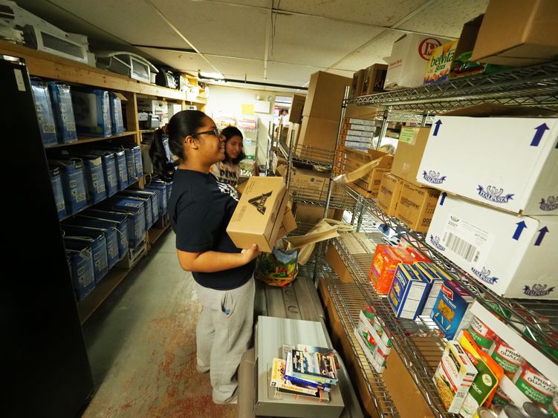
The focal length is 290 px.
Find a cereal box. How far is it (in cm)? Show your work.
Pixel: (454, 376)
Edges: (452, 413), (455, 341)
Apparent size = √((455 − 452)² + (413 − 341)²) = 72 px
Actual size ≈ 20.0 cm
Depth = focal length × actual size ÷ apparent size = 290 × 20.0 ÷ 72 = 80.6 cm
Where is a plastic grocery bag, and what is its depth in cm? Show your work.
Pixel: (277, 267)
Edges: (254, 273), (297, 263)
Apparent size = √((297 − 254)² + (273 − 263)²) = 44 px
Actual size ≈ 26.6 cm
Depth = focal length × actual size ÷ apparent size = 290 × 26.6 ÷ 44 = 175.3 cm
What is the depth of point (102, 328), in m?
1.803
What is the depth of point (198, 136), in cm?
115.1
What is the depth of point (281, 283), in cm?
176.2
